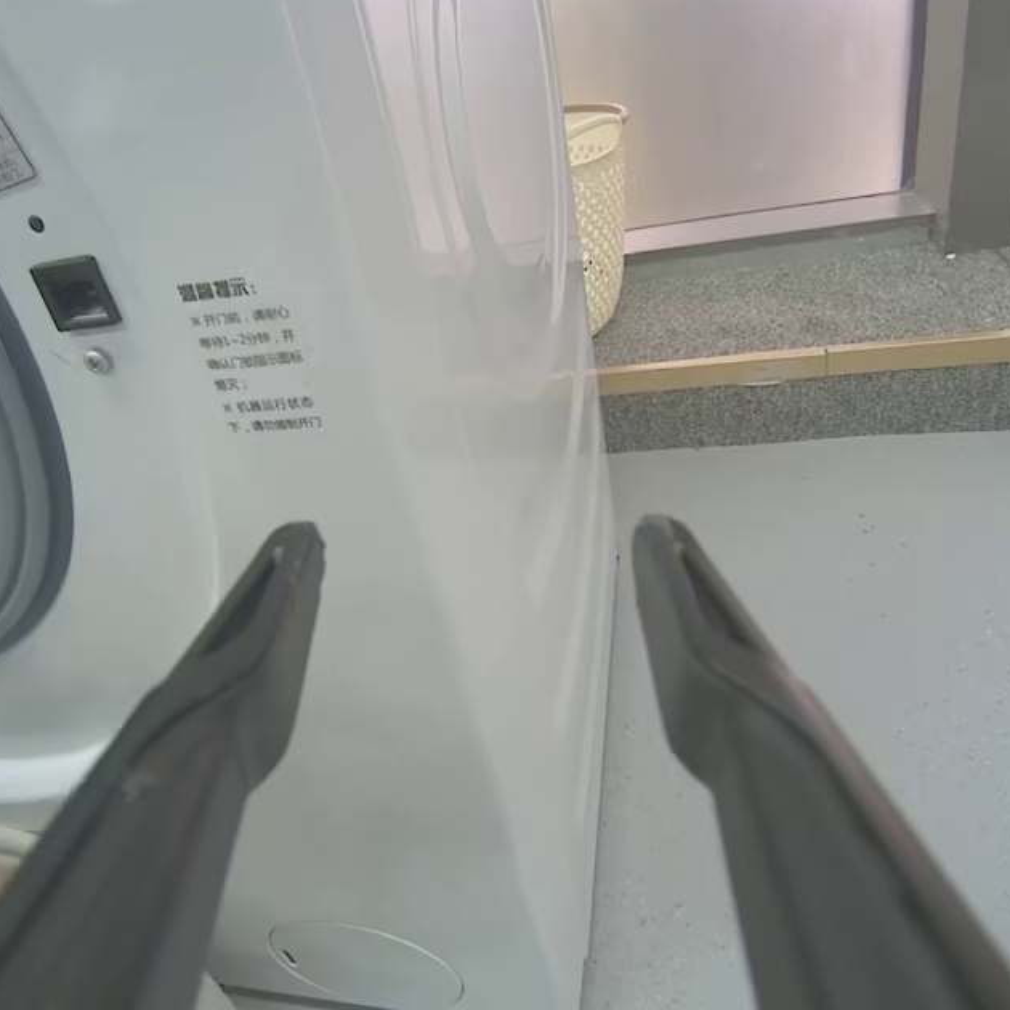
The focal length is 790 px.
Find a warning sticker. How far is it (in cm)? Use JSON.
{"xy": [242, 318], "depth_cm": 21.8}
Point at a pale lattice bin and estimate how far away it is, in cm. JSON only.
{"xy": [598, 170], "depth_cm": 88.9}
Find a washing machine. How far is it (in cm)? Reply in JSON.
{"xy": [21, 258], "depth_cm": 24.5}
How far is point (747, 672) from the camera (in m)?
0.080
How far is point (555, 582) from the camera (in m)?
0.454
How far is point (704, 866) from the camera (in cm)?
54.2
